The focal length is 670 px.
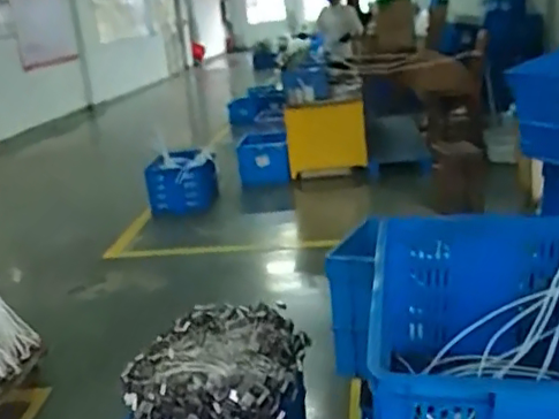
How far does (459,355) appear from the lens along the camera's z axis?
165.1 cm

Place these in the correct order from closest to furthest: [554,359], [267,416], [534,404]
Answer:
[534,404], [554,359], [267,416]

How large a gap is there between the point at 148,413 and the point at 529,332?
96.4 centimetres

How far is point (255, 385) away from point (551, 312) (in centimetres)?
72.5

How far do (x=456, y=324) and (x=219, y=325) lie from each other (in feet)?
2.521

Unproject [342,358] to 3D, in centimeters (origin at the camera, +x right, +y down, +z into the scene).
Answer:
(16.4, 38.8, 173.2)

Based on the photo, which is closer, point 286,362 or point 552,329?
point 552,329

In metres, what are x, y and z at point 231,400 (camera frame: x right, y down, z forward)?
(-0.121, 0.474, 1.646)

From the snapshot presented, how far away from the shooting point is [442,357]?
65.48 inches

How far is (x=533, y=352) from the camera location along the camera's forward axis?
1591 millimetres

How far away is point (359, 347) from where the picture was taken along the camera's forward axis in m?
1.660

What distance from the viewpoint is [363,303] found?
1.616m

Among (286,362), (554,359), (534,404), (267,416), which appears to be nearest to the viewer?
(534,404)

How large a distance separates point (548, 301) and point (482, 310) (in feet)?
0.501

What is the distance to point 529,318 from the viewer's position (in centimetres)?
155.9

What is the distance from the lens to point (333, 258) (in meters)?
1.781

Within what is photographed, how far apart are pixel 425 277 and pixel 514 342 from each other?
252 mm

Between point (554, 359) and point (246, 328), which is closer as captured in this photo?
point (554, 359)

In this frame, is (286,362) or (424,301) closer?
(424,301)

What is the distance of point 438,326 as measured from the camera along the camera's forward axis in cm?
164.7

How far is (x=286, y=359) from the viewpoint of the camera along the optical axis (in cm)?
199.1

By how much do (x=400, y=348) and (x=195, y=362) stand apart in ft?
1.841

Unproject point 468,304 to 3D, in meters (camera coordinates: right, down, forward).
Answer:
(0.454, 0.229, 1.618)
